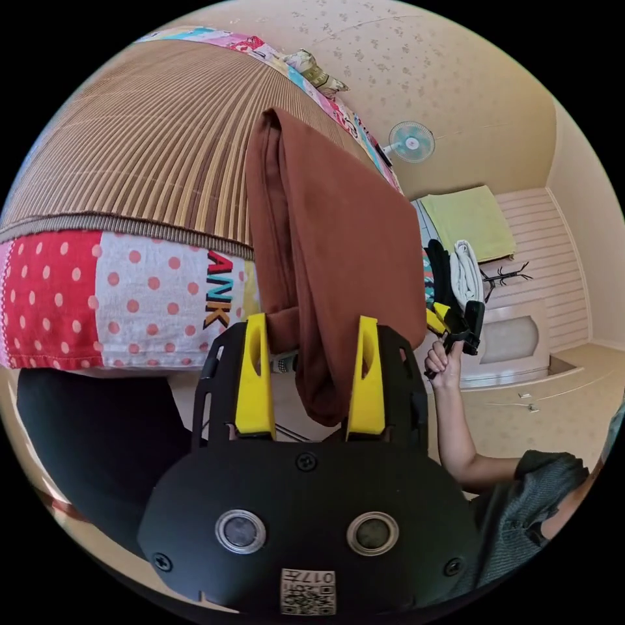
Q: What is the distance between the camera and pixel (197, 254)?
A: 0.121 meters.
Q: What is the distance between the camera and pixel (250, 284)?
A: 0.153 meters.
Q: What is the distance between the camera and pixel (155, 356)?
A: 0.110 meters.
